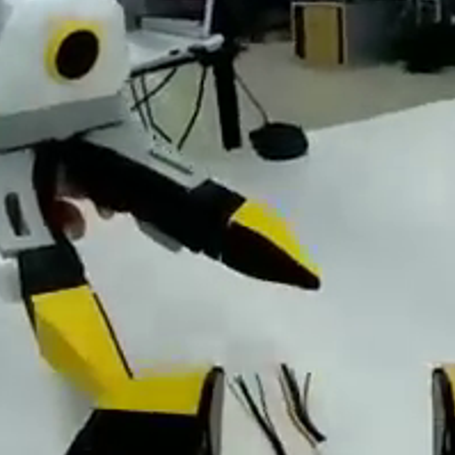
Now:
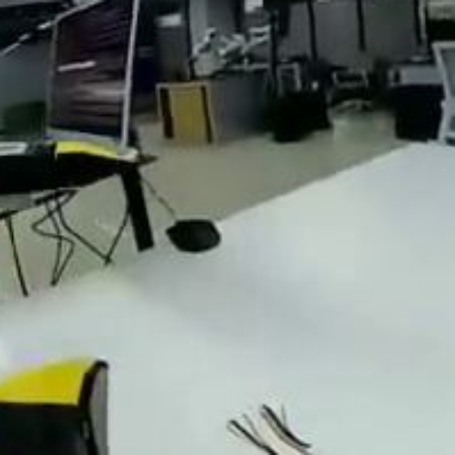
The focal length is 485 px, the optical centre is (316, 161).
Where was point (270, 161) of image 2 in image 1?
[396, 86]
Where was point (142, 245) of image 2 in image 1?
[228, 146]
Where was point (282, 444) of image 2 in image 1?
[289, 427]
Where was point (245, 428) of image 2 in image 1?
[251, 392]
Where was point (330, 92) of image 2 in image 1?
out of view
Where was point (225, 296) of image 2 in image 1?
[292, 215]
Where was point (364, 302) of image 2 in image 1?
out of view
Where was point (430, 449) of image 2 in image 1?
out of view
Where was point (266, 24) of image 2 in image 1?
out of view
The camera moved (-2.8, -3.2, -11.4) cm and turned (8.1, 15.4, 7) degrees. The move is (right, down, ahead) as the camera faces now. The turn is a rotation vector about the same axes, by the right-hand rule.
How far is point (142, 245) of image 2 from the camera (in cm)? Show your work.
Same point in image 1: (228, 146)
Lens distortion: too large to triangulate
Depth by eye ≈ 87.6 cm
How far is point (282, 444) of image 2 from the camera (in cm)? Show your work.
Same point in image 1: (289, 427)
Lens distortion: too large to triangulate
Depth by eye ≈ 32.0 cm
